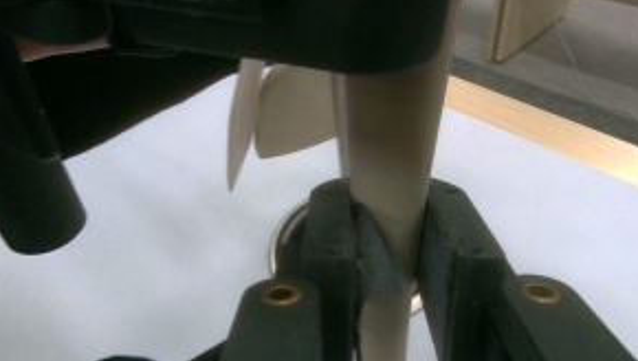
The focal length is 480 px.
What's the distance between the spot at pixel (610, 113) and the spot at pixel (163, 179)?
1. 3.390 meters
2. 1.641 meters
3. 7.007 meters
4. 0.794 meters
2
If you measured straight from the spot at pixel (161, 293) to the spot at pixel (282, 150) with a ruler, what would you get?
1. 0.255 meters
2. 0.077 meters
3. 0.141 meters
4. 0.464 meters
3
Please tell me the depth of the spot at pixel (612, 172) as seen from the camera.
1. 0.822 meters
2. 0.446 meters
2
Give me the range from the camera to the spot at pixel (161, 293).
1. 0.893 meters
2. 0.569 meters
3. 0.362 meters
3
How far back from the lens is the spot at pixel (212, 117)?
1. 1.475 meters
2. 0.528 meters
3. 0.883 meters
2
